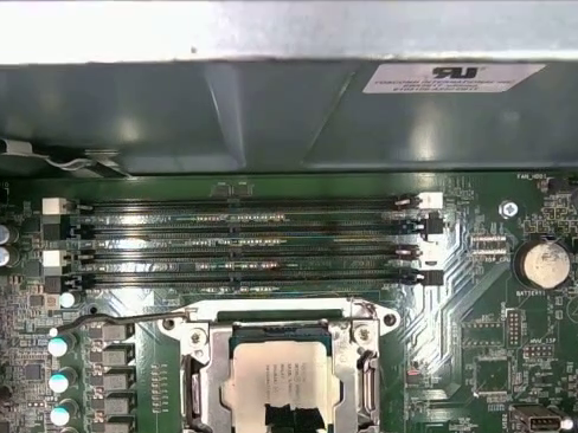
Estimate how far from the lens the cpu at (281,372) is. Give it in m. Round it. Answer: ~0.19 m
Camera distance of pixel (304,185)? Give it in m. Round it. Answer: ~0.20 m
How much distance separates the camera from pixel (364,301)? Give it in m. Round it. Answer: ~0.20 m
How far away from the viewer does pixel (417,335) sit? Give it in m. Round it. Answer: ~0.20 m
